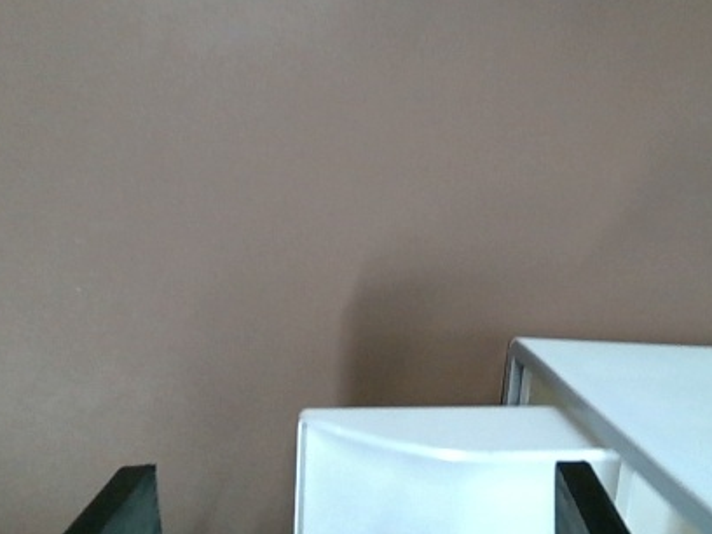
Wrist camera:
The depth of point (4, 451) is 16.8 inches.
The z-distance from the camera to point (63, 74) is 15.1 inches.
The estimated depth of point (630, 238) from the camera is 17.5 inches.
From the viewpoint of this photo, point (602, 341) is 18.1 inches away.
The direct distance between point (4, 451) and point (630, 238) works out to 16.5 inches.
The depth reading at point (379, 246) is 16.8 inches.
